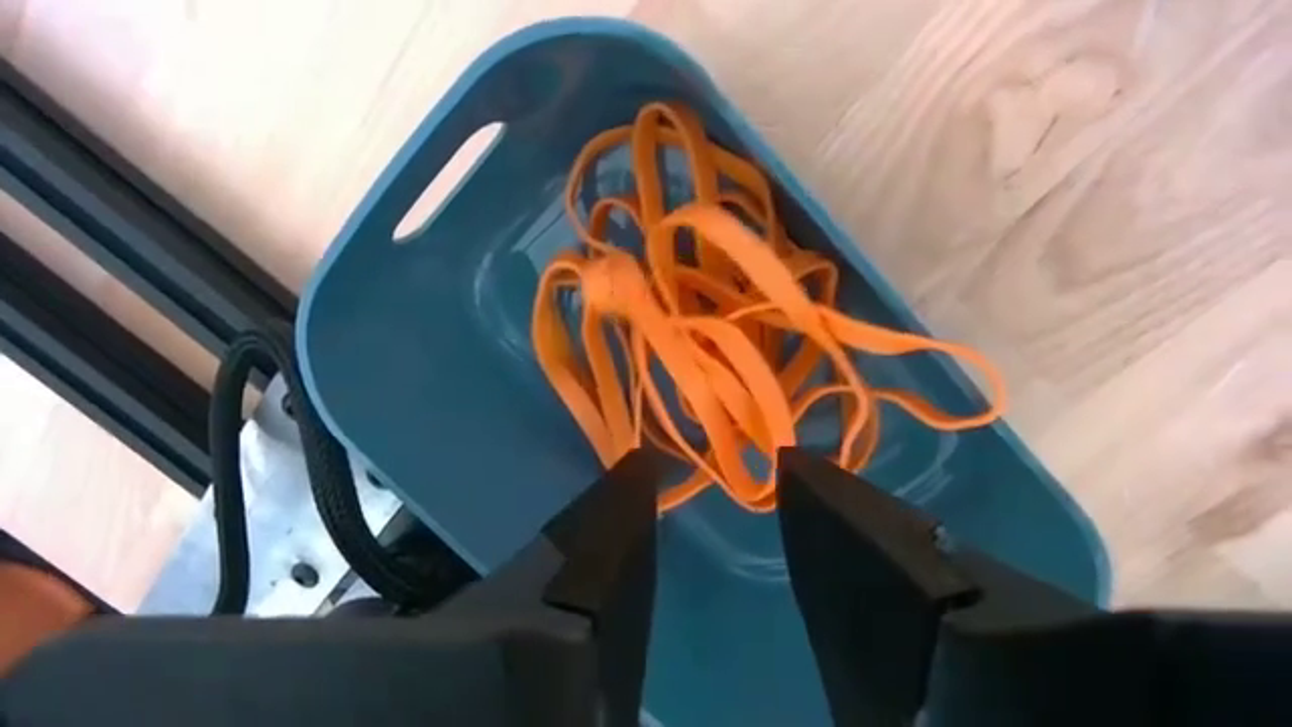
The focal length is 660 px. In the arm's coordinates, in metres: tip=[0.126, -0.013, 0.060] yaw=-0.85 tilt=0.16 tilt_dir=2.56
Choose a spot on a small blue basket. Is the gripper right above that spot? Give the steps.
Small blue basket: at (437, 402)
Where the gripper would land: (723, 392)
Gap right in the image ≈ -0.070 m
Gap up in the image ≈ -0.008 m
Image right, in the arm's axes = (cos(yaw), sin(yaw)) = (cos(-0.85), sin(-0.85)) = (0.660, -0.751)
Image up, in the arm's axes = (-sin(yaw), cos(yaw)) = (0.751, 0.660)
Move = gap right × image right + gap up × image up = -0.070 × (0.660, -0.751) + (-0.008) × (0.751, 0.660) = (-0.052, 0.047) m
Goal = tip + move = (0.126, -0.013) + (-0.052, 0.047) = (0.074, 0.034) m
Length of the move = √((-0.052)² + 0.047²) = 0.070 m
Lined up (within 0.02 m)? 0.070 ≥ 0.02, so no
